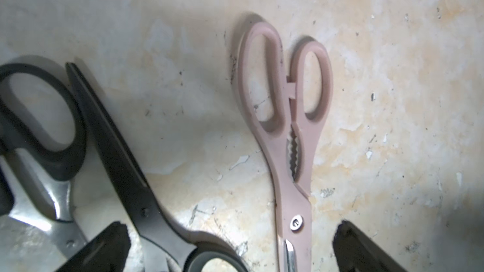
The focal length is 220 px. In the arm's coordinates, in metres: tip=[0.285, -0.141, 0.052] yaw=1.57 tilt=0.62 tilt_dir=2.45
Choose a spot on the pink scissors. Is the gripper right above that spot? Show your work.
Pink scissors: pixel (287, 131)
Spot straight below the gripper: (210, 197)
Offset right in the picture ≈ 0.050 m
Offset up in the picture ≈ 0.035 m
Picture right, in the arm's axes = (cos(yaw), sin(yaw)) = (cos(1.57), sin(1.57)) = (0.001, 1.000)
Picture up, in the arm's axes = (-sin(yaw), cos(yaw)) = (-1.000, 0.001)
Move = offset right × picture right + offset up × picture up = 0.050 × (0.001, 1.000) + 0.035 × (-1.000, 0.001) = (-0.035, 0.050) m
Target = tip + move = (0.285, -0.141) + (-0.035, 0.050) = (0.250, -0.091) m
Distance to move = √((-0.035)² + 0.050²) = 0.061 m
Lined up (within 0.02 m)? 0.061 ≥ 0.02, so no
